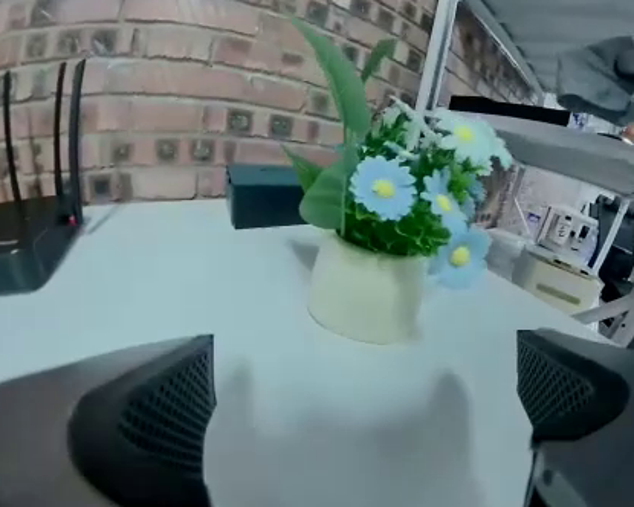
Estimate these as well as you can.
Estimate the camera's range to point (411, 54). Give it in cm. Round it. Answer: 43 centimetres
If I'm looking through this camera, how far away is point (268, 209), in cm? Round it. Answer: 34 centimetres
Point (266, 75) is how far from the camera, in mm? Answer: 362 millimetres
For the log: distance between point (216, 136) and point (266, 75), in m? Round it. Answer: 0.14 metres
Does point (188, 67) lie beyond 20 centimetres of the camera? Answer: yes
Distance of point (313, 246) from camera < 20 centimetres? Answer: no
